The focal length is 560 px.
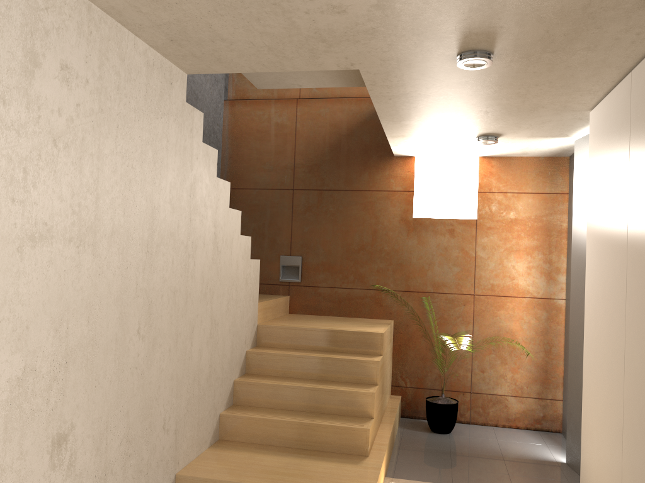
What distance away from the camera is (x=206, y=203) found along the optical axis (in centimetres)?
355

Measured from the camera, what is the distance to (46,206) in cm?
211

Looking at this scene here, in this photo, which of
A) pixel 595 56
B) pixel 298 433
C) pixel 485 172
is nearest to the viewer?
pixel 595 56

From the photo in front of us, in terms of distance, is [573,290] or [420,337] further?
[420,337]

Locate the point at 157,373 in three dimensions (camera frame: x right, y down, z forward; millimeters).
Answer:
(-885, 709, 3000)

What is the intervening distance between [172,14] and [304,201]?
3.30m

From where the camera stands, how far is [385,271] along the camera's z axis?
17.8ft

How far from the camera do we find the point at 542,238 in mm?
5157

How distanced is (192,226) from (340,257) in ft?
7.84

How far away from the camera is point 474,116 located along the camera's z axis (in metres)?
3.87

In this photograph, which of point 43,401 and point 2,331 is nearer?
point 2,331

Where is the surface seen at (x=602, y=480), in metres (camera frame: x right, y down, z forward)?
(1.54, 1.32, 3.08)

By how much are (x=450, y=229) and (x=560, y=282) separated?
110 cm

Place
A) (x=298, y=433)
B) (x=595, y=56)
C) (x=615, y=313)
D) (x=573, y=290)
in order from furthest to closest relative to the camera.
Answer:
(x=573, y=290) → (x=298, y=433) → (x=615, y=313) → (x=595, y=56)

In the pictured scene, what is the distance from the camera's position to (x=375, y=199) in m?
5.49

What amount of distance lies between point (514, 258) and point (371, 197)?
1458 millimetres

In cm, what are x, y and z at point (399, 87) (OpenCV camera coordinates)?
(45, -91, 330)

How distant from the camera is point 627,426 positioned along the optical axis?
2.72 m

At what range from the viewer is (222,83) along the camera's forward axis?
5.80 metres

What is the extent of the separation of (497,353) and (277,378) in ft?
7.19

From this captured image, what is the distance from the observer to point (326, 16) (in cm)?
237

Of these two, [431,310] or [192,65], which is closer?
[192,65]

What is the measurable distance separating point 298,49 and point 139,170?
3.25 ft
